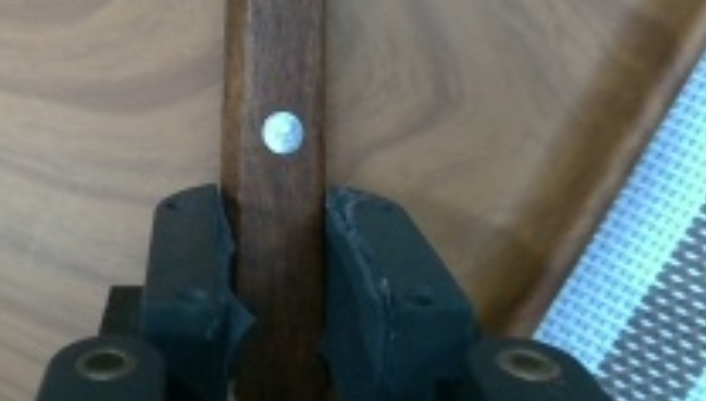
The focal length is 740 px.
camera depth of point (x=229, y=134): 0.09 m
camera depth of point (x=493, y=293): 0.11 m
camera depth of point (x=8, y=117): 0.12 m
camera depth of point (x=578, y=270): 0.12 m
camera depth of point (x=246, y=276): 0.09 m
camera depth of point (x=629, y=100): 0.11 m
